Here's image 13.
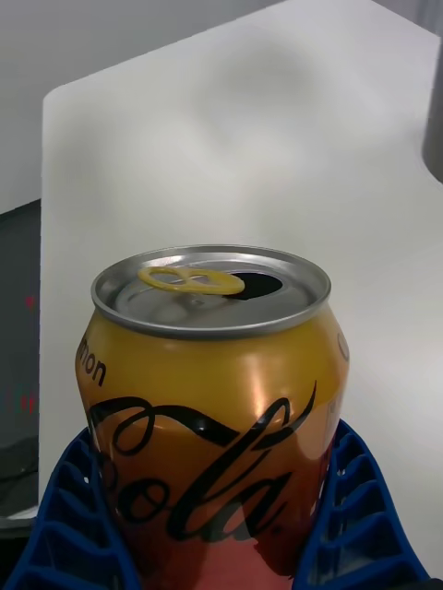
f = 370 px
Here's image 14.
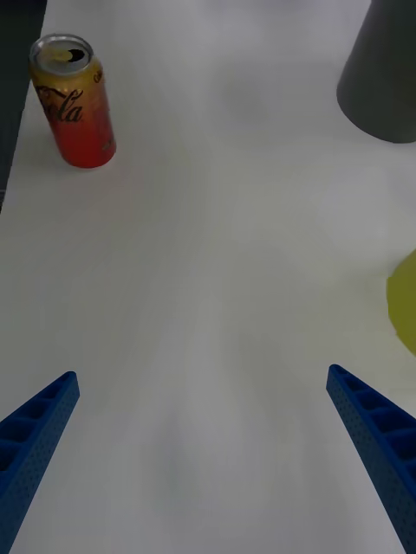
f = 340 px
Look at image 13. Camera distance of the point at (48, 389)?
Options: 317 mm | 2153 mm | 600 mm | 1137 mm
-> 317 mm
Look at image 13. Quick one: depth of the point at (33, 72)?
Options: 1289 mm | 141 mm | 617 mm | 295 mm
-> 1289 mm
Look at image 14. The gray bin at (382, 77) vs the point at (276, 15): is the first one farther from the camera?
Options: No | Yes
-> No
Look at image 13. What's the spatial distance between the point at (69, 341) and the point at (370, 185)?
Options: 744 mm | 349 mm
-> 349 mm
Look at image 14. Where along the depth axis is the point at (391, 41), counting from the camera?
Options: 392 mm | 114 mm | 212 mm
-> 392 mm
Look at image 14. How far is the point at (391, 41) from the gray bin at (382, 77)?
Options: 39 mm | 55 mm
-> 39 mm
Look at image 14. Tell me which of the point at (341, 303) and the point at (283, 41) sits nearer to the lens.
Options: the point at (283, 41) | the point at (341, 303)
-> the point at (341, 303)
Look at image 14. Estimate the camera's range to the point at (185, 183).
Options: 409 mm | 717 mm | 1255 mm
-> 409 mm
